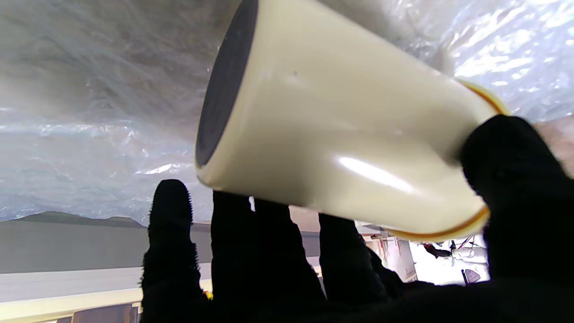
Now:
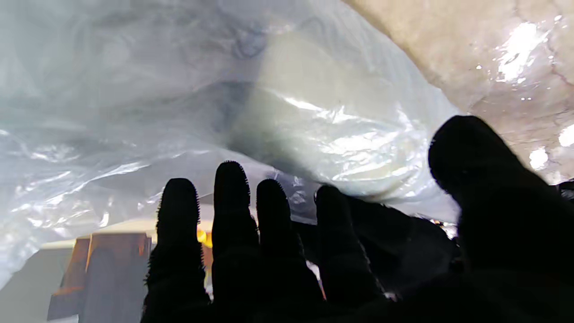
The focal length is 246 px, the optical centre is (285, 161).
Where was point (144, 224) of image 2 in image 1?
[129, 294]
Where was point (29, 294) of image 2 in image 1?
out of view
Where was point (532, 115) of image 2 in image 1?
hidden
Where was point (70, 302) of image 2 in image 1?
out of view
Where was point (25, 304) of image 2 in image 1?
out of view
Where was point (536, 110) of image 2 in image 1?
hidden
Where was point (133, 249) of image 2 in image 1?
out of view
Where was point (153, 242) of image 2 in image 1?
[139, 313]
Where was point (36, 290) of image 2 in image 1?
out of view
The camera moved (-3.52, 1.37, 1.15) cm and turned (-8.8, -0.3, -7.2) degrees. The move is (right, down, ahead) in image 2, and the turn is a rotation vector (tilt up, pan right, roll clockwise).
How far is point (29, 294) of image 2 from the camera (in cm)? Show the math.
Match in image 1: out of view, so can't triangulate
Depth by eye ~ 27.8 cm
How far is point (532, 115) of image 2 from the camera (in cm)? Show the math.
Match in image 1: hidden, so can't triangulate
Depth by eye ~ 23.1 cm
